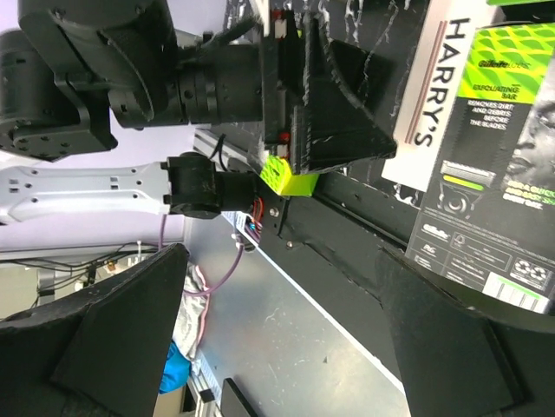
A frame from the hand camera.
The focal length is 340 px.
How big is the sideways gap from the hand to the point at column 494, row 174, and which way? Right: 13.6 cm
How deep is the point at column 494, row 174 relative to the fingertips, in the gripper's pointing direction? 7.3 cm
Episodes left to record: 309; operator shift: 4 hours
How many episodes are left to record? 309 episodes
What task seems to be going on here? The robot arm seems to be handling a small bright green and yellow package.
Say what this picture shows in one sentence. A black robot arm with a gripper is working close to a dark marbled surface that has razor packages lying on it.
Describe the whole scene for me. A black robot arm reaches in from the left towards a dark marbled surface, with a small bright green and yellow item by its gripper. Harry's and Gillette packages lie on the right, and another arm with a white section is below the black one. Dark gripper fingers fill the lower corners, and cables and cloth can be seen in the background on the left.
